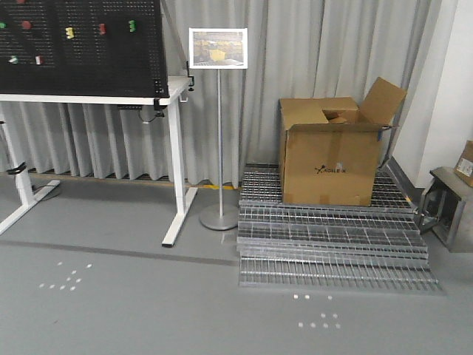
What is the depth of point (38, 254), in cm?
207.6
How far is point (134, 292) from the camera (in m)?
1.805
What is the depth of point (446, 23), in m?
2.044
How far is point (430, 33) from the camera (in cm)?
221.2
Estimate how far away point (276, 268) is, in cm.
193.5
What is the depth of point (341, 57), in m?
2.355
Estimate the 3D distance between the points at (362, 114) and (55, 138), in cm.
224.6
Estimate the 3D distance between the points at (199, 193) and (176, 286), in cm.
89.2
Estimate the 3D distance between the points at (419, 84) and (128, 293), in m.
2.204
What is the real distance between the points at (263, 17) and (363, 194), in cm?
126.5
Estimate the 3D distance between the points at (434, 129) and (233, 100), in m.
1.301
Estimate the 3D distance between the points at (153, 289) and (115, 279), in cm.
21.2
